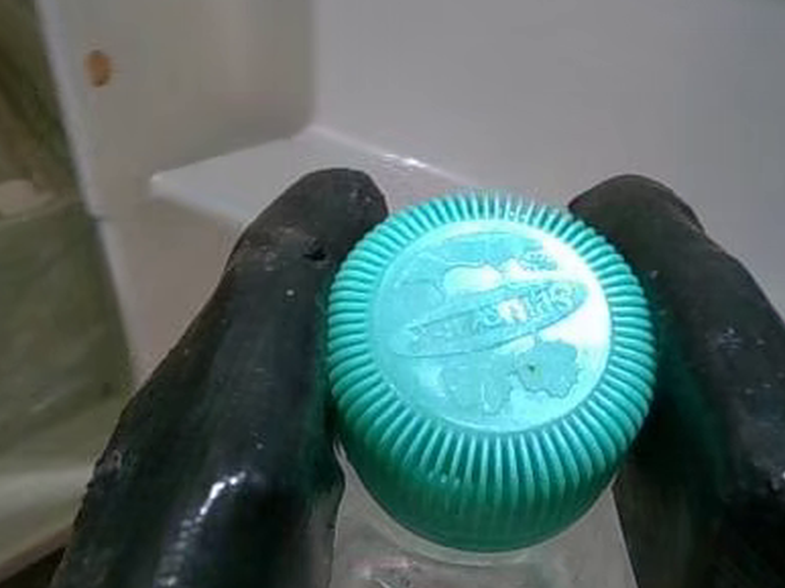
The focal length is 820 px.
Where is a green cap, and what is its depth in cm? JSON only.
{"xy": [491, 350], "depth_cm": 7.2}
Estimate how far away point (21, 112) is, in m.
0.603
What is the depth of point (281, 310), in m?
0.070
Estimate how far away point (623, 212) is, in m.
0.086
